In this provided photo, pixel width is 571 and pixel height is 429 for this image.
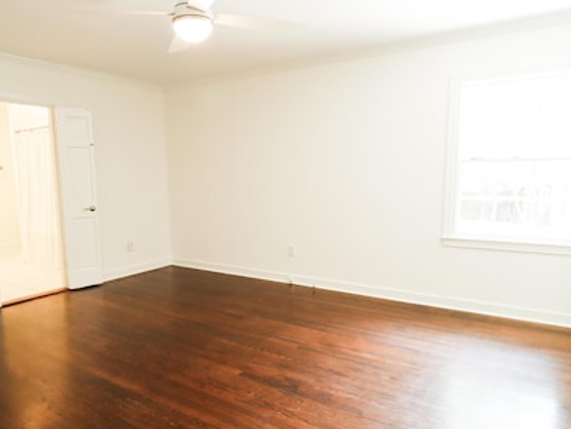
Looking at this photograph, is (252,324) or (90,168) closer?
(252,324)

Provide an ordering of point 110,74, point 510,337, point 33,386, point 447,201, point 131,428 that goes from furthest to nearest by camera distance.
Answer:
point 110,74
point 447,201
point 510,337
point 33,386
point 131,428

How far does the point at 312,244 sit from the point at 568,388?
276cm

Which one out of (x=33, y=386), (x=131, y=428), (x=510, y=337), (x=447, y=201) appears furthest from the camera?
(x=447, y=201)

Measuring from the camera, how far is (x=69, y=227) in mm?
4726

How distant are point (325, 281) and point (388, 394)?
235 centimetres

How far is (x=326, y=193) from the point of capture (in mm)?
4836

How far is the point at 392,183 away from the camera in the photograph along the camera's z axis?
4.47 m

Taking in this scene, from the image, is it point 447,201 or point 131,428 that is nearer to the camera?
point 131,428

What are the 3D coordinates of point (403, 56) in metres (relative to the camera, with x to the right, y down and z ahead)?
(1.11, -1.50, 4.33)

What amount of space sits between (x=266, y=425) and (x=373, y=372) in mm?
952

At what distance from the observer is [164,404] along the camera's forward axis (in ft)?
7.81

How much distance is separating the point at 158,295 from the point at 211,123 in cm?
239

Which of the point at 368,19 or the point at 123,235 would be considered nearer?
the point at 368,19

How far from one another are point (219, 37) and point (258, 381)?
117 inches

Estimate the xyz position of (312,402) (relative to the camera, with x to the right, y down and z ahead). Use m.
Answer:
(0.15, 1.12, 2.46)

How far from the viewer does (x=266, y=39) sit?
399cm

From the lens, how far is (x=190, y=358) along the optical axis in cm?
300

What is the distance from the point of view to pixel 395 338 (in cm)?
346

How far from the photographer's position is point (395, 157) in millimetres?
4437

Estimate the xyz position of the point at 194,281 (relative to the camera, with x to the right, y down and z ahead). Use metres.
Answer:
(-1.17, 0.85, 5.21)

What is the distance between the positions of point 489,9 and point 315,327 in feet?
9.38

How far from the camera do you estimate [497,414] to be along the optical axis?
2.42m
